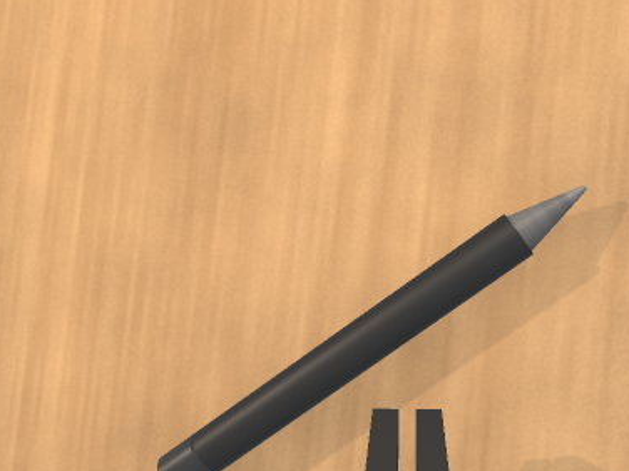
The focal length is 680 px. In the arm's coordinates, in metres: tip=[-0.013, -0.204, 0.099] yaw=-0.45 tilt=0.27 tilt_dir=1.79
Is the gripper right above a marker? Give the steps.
Marker: pixel (362, 344)
Going straight down, the gripper lands at: (420, 409)
Offset right in the image ≈ -0.012 m
Offset up in the image ≈ 0.019 m
Image right, in the arm's axes = (cos(yaw), sin(yaw)) = (cos(-0.45), sin(-0.45)) = (0.900, -0.435)
Image up, in the arm's axes = (-sin(yaw), cos(yaw)) = (0.435, 0.900)
Move = offset right · image right + offset up · image up = -0.012 · (0.900, -0.435) + 0.019 · (0.435, 0.900) = (-0.003, 0.022) m
Target = tip + move = (-0.013, -0.204) + (-0.003, 0.022) = (-0.016, -0.182) m
Distance to move = √((-0.003)² + 0.022²) = 0.022 m
Lined up (within 0.02 m)? 0.022 ≥ 0.02, so no
